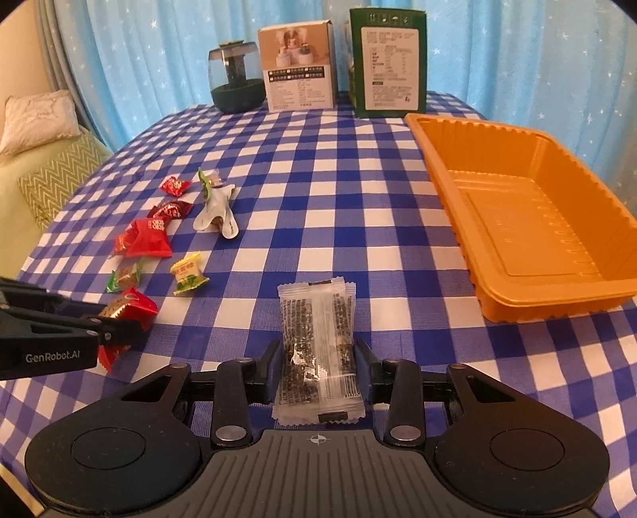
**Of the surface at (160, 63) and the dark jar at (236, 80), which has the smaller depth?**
It looks like the dark jar at (236, 80) is nearer.

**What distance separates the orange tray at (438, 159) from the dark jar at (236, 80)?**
Roughly 0.535 m in a straight line.

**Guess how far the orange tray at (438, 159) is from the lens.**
0.221 m or so.

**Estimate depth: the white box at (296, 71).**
It's roughly 0.471 m from the lens.

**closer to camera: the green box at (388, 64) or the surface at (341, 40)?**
Going with the green box at (388, 64).

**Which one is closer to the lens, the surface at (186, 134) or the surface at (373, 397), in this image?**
The surface at (373, 397), I think.

